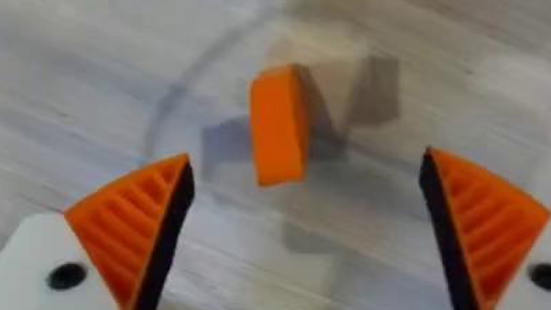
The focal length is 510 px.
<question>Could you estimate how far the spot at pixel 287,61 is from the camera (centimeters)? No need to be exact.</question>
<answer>Maybe 29 cm.</answer>
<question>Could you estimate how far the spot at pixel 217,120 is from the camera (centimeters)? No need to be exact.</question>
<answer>Maybe 30 cm.</answer>
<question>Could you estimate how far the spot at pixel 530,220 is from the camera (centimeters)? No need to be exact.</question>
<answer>Maybe 14 cm.</answer>
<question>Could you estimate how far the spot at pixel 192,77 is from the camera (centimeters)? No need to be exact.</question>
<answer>Maybe 29 cm.</answer>
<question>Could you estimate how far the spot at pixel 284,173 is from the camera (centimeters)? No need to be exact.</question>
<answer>Maybe 21 cm.</answer>
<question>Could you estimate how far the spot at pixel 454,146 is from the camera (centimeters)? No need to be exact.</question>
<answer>Maybe 29 cm.</answer>
